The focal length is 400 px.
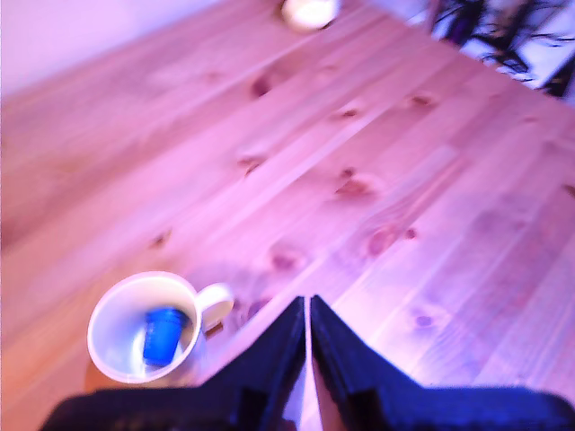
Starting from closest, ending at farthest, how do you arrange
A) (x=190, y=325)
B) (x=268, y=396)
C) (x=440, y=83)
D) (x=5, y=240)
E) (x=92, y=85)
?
(x=268, y=396)
(x=190, y=325)
(x=5, y=240)
(x=92, y=85)
(x=440, y=83)

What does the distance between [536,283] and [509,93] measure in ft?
1.017

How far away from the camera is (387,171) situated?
0.506m

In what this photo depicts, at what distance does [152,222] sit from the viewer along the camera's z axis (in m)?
0.451

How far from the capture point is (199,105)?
55.7cm

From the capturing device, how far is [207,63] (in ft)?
1.991

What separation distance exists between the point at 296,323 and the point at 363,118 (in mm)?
490

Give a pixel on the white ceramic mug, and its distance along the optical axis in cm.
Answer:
(112, 310), 32.5 cm

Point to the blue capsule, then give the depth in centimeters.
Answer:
[163,335], 34.6 centimeters

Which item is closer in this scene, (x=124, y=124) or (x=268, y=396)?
(x=268, y=396)

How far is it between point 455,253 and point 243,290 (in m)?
0.235

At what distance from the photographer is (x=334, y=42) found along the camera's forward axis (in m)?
0.650

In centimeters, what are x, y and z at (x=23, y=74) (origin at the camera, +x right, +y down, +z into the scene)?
(-36.1, -19.5, 55.0)

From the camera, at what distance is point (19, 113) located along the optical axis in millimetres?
532

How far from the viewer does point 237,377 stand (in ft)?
0.263

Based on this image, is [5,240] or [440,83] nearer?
[5,240]

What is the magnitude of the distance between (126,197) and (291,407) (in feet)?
1.399

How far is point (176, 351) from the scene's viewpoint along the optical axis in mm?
373

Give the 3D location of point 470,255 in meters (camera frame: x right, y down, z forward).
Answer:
(0.197, 0.040, 0.445)
